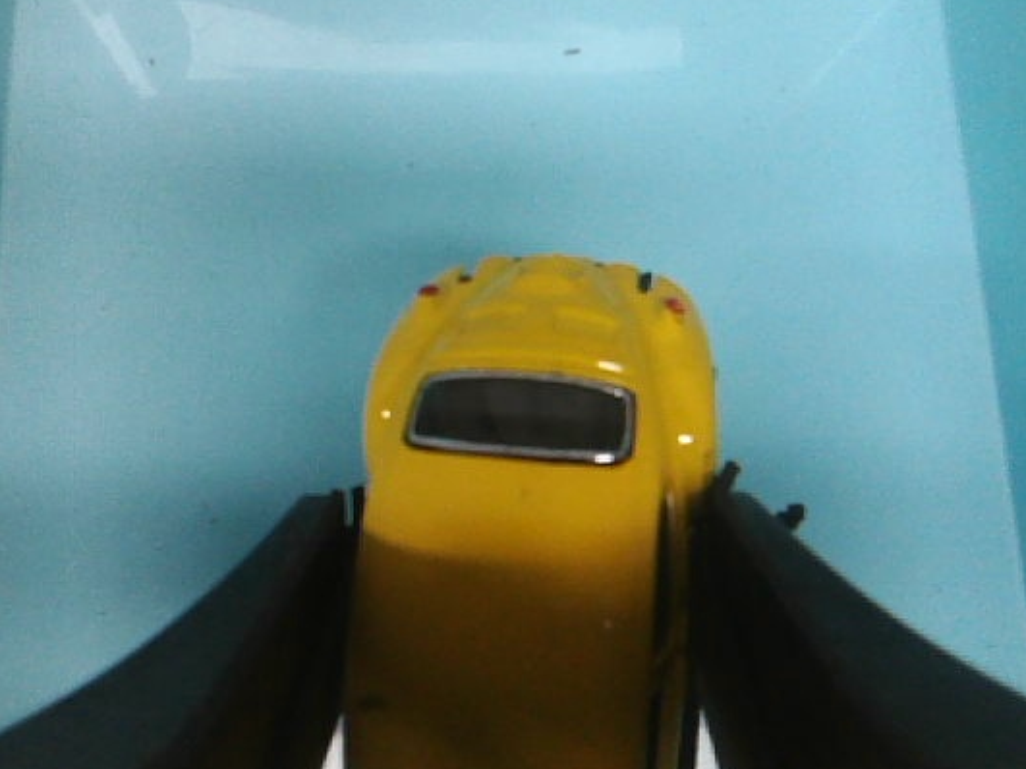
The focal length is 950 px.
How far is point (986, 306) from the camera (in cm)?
22.7
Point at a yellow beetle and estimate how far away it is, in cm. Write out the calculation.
Position in the image: (541, 398)
Opposite edges: (364, 542), (684, 564)
Size in pixels = √((684 − 364)² + (564 − 542)²) = 321 px
Actual size ≈ 3.9 cm
Distance = focal length × actual size ÷ size in pixels = 950 × 3.9 ÷ 321 = 11.5 cm
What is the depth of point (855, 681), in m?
0.075
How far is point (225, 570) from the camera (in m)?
0.199
